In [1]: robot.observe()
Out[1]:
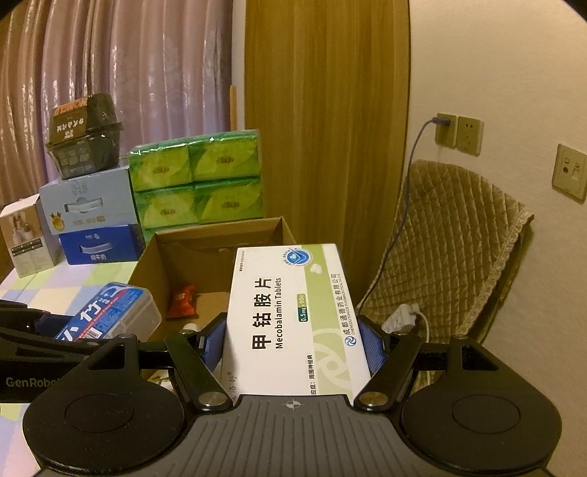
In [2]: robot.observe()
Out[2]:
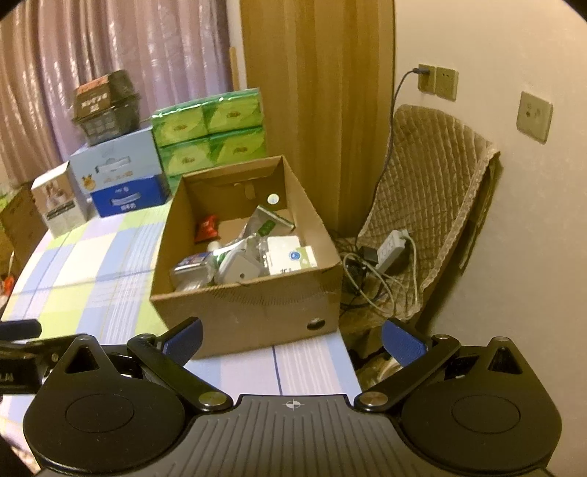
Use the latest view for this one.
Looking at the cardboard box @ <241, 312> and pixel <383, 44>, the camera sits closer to the cardboard box @ <241, 312>.
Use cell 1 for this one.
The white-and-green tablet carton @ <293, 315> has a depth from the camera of 132 millimetres.
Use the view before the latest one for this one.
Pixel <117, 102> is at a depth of 1113 millimetres.
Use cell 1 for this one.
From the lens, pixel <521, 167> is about 398 millimetres away.
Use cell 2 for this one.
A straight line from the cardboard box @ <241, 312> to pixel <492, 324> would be 683 millimetres long.
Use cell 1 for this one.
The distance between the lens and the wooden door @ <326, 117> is 688 millimetres.
